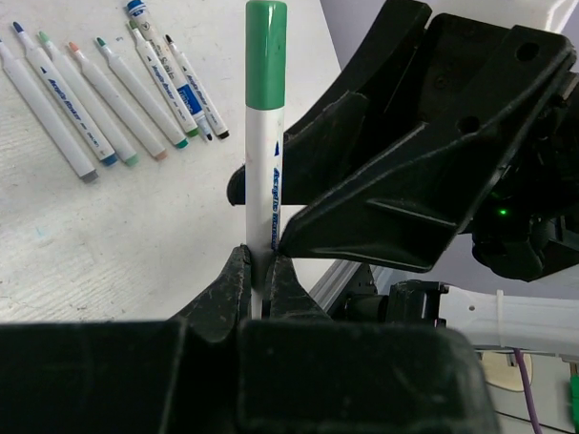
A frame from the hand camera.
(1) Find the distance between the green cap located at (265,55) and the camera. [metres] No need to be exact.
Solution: 0.11m or so.
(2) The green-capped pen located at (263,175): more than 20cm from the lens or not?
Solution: no
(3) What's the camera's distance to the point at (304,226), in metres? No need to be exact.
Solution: The depth is 0.13m.
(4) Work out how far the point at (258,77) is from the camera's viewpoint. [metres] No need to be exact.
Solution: Depth: 0.11m.
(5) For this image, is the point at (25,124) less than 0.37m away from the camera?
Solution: yes
